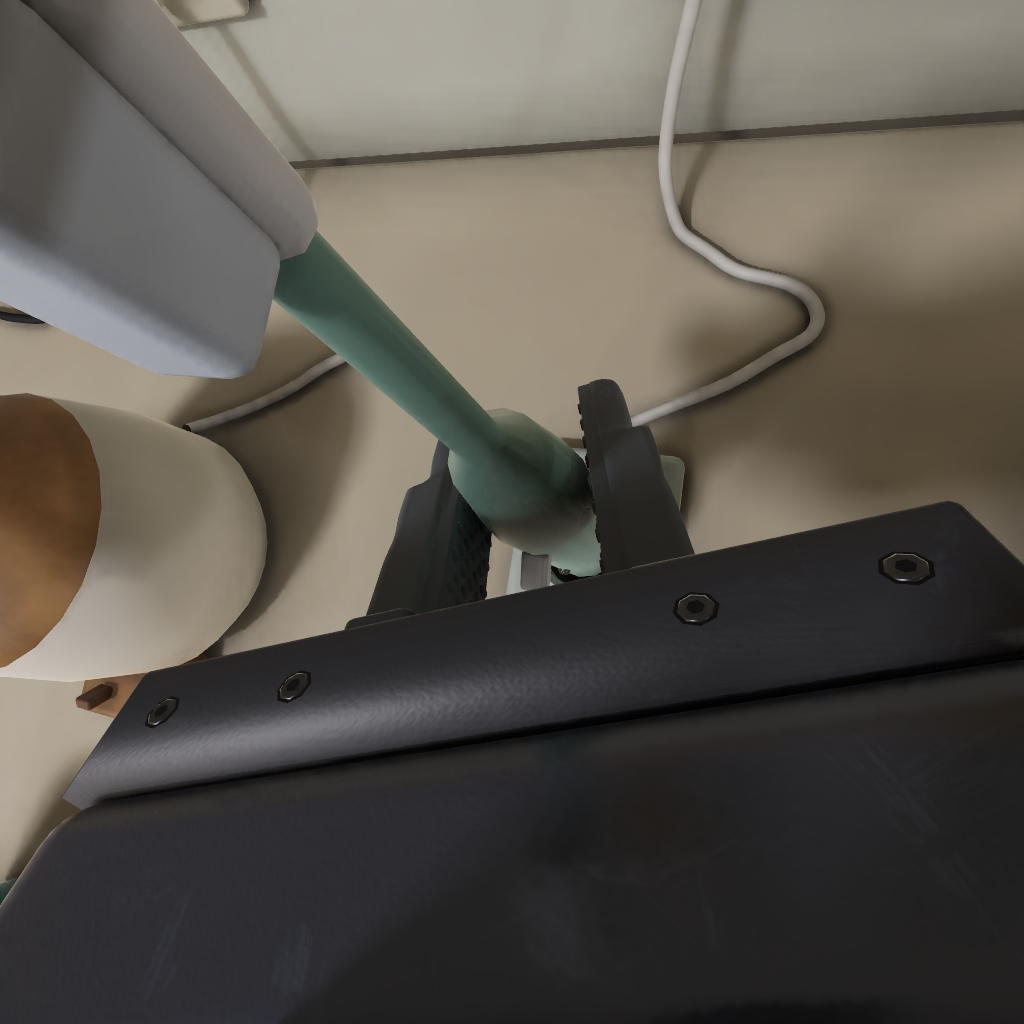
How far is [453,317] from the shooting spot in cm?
28.8

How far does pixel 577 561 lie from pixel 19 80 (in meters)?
0.15

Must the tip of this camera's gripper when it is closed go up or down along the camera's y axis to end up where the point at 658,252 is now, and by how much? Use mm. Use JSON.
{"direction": "up", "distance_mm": 102}

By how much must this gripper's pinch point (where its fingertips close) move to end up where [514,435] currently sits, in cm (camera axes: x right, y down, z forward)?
(-0.6, 1.0, -6.5)

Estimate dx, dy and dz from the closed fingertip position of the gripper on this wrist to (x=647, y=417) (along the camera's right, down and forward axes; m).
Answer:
(0.054, -0.020, 0.094)

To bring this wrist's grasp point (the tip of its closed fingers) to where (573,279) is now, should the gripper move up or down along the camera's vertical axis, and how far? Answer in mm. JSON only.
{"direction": "up", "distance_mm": 93}

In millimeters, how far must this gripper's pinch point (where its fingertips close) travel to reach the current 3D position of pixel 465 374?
139

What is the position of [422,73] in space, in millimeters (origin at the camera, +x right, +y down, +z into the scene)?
(-42, -206, 260)

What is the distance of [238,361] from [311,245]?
1.2 cm

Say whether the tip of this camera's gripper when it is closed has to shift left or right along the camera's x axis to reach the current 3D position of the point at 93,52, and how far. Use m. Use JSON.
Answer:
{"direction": "left", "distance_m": 0.024}

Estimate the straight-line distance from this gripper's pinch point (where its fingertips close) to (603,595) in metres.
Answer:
0.09

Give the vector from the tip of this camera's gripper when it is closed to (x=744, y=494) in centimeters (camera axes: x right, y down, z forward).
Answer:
(9.3, 1.5, 8.3)

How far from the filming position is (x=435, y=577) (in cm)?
10.1

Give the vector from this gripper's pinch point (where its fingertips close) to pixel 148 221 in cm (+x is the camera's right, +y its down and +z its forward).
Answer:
(-2.4, 0.8, -12.8)

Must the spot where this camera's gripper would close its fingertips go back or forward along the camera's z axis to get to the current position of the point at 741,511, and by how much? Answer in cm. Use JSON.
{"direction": "forward", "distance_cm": 8.2}

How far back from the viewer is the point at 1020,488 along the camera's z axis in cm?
21.2

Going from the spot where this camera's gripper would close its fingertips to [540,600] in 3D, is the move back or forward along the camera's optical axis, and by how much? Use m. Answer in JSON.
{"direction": "back", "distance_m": 0.085}

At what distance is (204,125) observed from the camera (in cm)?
2.8

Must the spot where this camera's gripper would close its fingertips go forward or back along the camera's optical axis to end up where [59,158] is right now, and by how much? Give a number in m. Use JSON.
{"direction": "back", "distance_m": 0.132}
